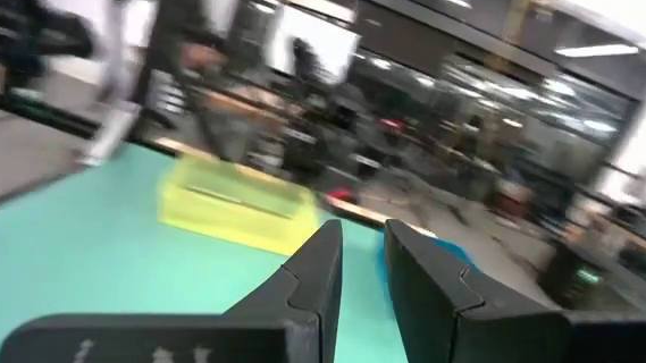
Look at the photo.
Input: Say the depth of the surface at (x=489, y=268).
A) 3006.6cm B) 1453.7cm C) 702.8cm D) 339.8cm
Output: D
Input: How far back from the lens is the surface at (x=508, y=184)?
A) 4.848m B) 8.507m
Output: A
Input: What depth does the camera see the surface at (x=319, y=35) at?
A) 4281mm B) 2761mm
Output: A
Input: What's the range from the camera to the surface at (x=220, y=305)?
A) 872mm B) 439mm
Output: B
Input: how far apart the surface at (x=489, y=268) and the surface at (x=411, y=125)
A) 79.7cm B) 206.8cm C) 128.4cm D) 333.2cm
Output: B
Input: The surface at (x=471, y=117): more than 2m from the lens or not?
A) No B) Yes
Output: B
